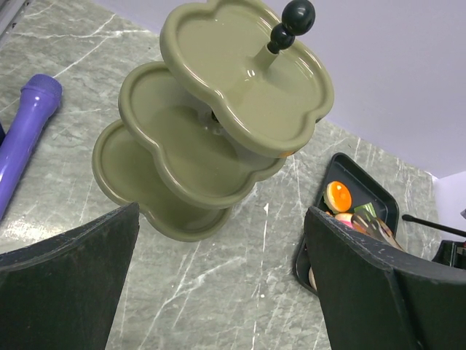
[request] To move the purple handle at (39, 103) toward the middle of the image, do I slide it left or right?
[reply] right
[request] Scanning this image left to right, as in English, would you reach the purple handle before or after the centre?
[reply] before
